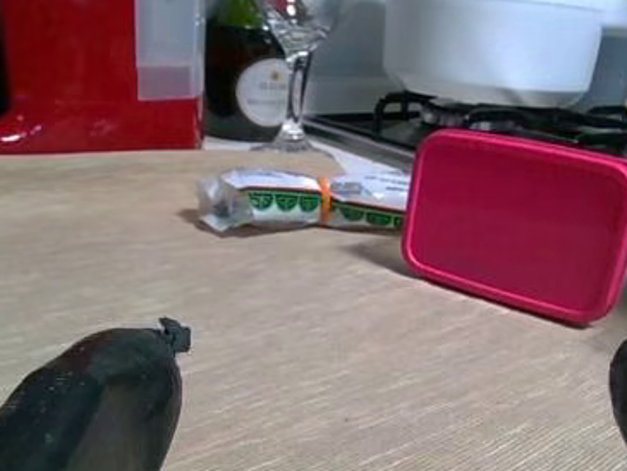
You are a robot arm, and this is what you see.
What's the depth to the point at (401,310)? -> 26.9 cm
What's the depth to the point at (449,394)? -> 20.7 cm
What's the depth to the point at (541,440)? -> 18.6 cm
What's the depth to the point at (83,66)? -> 38.7 cm
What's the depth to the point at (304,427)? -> 18.5 cm
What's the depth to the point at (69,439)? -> 6.7 cm
